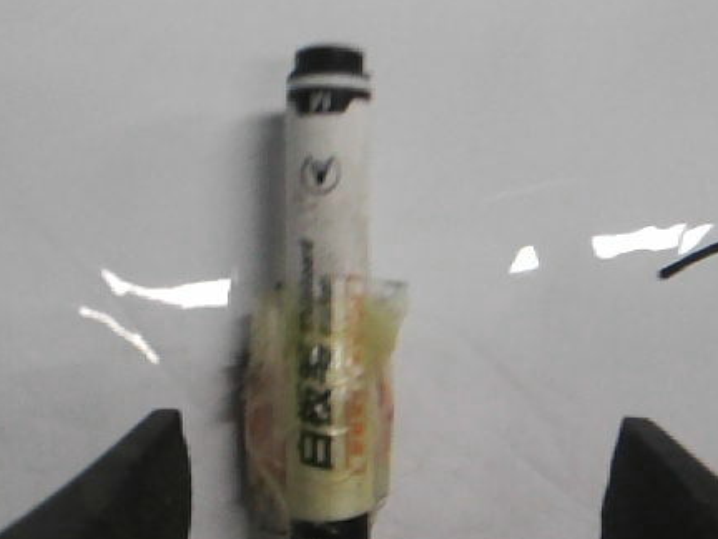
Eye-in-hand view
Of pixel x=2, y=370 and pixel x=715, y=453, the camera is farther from pixel x=715, y=453.
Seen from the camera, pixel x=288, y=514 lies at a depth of 14.5 cm.
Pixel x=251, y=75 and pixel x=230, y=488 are 7.6 cm apart.
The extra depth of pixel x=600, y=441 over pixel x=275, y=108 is 3.1 cm.
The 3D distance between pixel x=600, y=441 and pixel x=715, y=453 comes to 3.4 cm.
